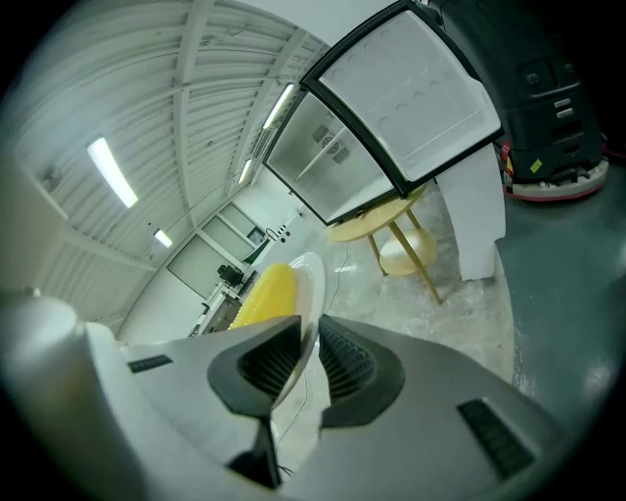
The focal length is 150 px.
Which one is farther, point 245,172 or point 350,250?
point 245,172

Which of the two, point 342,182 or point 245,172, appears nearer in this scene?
point 342,182

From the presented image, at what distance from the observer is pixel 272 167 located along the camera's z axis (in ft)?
2.087

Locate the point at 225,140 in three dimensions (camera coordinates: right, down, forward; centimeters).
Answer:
(-194.4, -241.3, 258.0)

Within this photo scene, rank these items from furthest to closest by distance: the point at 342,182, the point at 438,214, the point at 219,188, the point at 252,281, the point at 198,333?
1. the point at 252,281
2. the point at 219,188
3. the point at 198,333
4. the point at 438,214
5. the point at 342,182

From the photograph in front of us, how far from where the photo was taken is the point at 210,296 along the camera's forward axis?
440.3cm

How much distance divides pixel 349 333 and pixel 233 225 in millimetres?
5763

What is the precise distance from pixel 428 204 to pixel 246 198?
5.375 metres

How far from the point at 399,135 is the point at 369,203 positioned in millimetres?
279

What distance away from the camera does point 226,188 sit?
4468 mm

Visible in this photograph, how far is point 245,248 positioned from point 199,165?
3209 millimetres

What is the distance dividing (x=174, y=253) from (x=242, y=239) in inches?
96.68

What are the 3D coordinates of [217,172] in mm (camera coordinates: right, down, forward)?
(-2594, -2072, 3374)

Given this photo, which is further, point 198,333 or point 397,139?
point 198,333

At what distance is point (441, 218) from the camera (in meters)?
1.056

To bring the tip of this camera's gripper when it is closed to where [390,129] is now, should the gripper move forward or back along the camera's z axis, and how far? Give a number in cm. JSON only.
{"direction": "forward", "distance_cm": 20.2}

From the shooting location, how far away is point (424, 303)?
78.7cm

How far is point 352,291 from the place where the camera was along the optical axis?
1.357 m

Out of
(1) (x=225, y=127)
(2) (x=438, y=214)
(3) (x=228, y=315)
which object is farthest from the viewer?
(1) (x=225, y=127)

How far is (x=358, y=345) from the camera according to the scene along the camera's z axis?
0.067 metres

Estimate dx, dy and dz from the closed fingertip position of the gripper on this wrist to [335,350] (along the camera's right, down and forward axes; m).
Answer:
(0.021, 0.013, -0.022)

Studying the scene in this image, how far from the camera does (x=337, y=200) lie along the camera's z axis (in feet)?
2.707

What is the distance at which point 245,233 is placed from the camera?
5.135m

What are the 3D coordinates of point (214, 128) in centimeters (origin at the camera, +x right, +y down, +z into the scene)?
(-184.1, -225.5, 201.6)

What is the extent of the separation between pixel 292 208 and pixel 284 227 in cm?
221.3

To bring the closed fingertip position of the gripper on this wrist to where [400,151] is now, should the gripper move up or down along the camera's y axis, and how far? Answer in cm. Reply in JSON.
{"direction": "up", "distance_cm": 31.9}

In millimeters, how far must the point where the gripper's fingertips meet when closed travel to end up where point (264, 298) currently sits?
48
